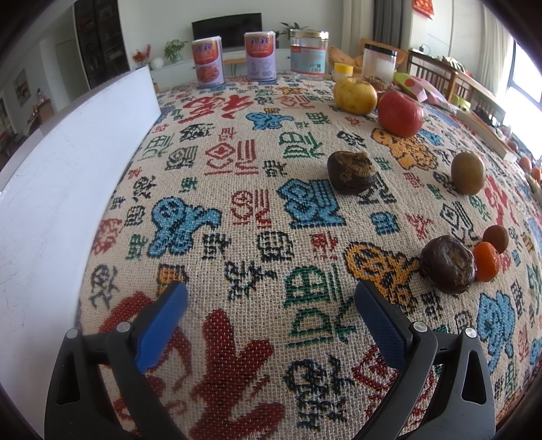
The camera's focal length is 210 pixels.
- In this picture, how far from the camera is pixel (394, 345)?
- I'd estimate 6.2 centimetres.
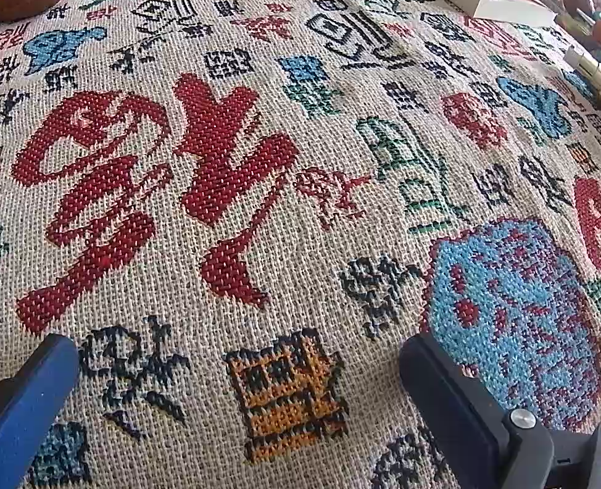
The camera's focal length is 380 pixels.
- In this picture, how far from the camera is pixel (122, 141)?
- I'd estimate 14.2 centimetres.
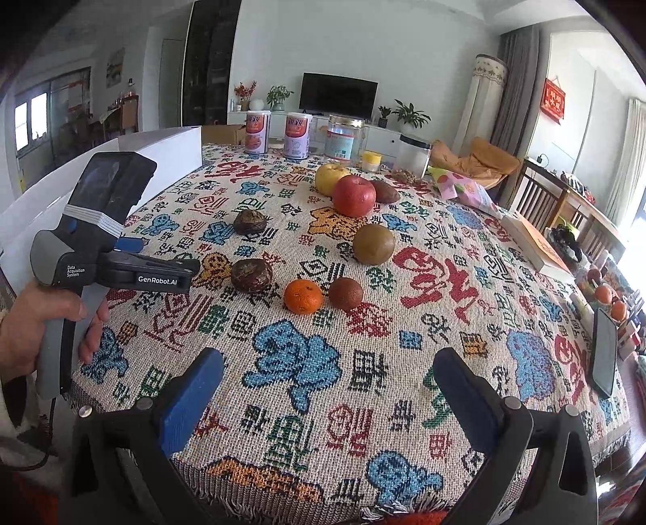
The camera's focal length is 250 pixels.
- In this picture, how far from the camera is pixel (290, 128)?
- I'd estimate 51.5 centimetres.
